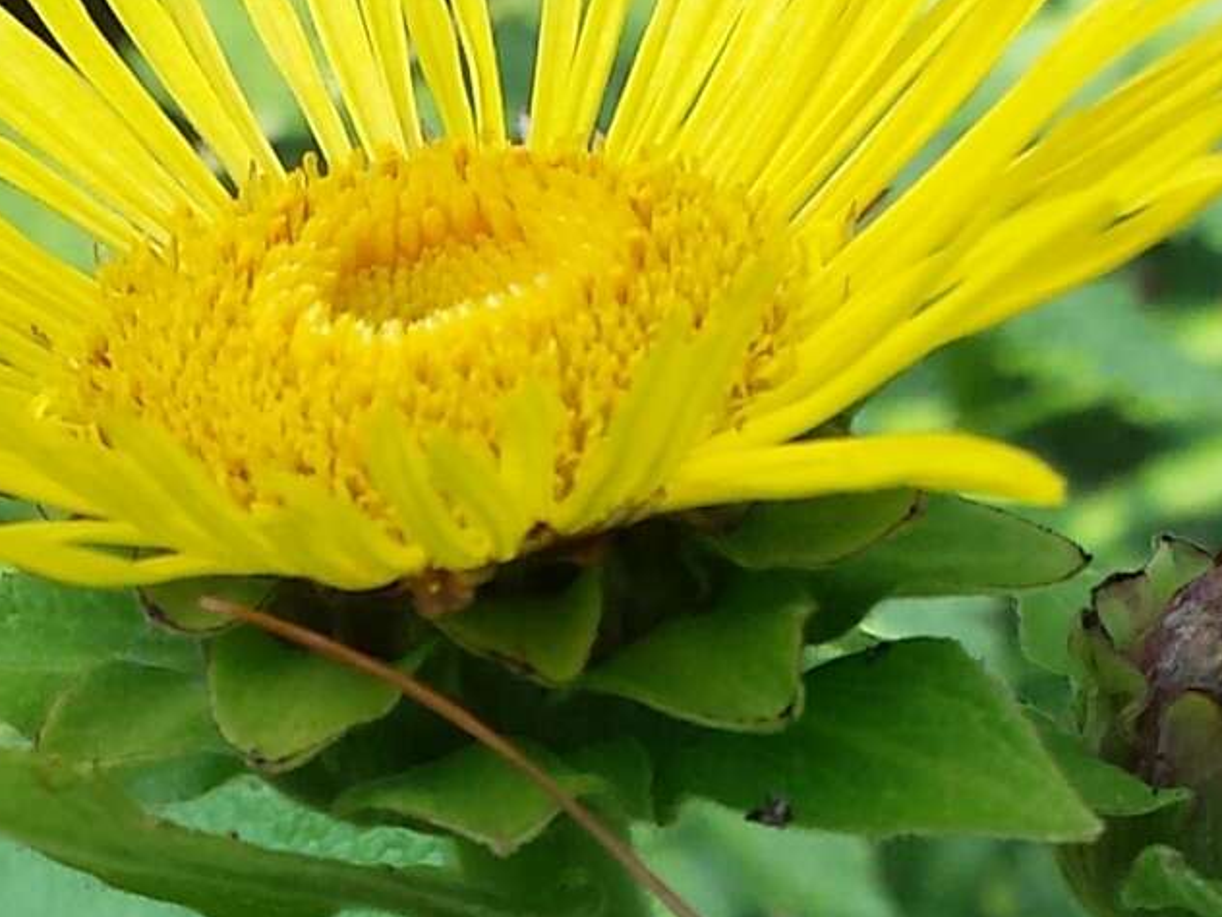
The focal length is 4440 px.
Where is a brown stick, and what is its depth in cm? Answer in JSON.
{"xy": [677, 906], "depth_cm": 15.7}
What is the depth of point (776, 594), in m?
0.16
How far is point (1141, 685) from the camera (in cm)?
17.5
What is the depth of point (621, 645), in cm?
15.7
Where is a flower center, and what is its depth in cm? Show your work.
Position in the image: (436, 335)
Edges: (62, 376), (791, 296)
Size in the image = √((791 - 62)² + (376 - 296)²) = 733 px
True size ≈ 2.9 cm
Distance from the camera = focal length · true size / size in the image = 4440 · 2.9 / 733 = 17.6 cm
